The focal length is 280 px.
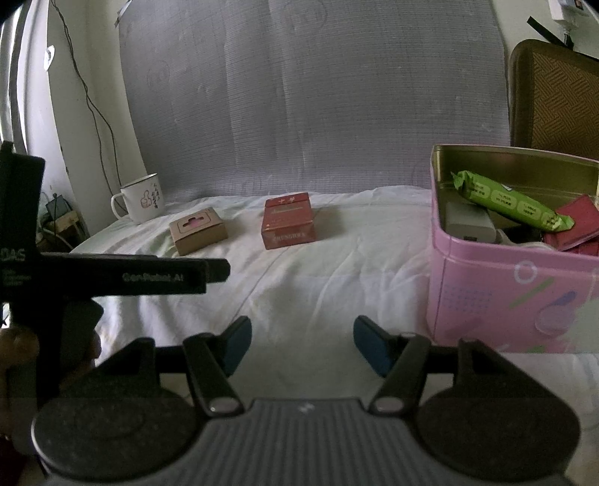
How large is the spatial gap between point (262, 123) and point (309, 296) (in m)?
0.358

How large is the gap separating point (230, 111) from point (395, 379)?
1.680 feet

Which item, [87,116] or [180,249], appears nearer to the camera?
[180,249]

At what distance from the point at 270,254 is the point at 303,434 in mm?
237

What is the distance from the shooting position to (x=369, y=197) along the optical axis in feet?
1.207

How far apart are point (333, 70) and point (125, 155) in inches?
22.31

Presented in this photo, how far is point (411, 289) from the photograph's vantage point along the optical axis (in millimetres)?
190

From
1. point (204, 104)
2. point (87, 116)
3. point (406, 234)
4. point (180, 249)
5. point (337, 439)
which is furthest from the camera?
point (87, 116)

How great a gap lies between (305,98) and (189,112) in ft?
0.812

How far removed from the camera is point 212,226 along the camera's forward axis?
0.316 m

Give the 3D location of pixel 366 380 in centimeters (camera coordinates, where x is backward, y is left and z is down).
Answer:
(-13.9, -3.2, 6.5)

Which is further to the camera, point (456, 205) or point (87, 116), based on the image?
point (87, 116)

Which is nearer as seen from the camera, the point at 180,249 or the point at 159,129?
the point at 180,249

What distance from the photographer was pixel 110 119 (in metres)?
0.540

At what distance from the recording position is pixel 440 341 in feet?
0.487

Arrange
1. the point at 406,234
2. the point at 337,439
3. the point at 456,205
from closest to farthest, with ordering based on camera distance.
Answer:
1. the point at 337,439
2. the point at 456,205
3. the point at 406,234

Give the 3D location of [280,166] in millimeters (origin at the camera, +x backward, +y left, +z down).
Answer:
(-473, 45, -164)

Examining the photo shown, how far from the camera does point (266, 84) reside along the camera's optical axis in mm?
399

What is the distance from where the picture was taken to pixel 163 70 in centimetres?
43.2

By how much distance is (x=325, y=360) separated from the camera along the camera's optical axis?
0.515 feet

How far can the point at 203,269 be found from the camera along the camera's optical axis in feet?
0.513

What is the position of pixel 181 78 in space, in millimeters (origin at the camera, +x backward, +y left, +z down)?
(-433, 252, -364)

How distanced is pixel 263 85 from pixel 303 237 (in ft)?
0.994
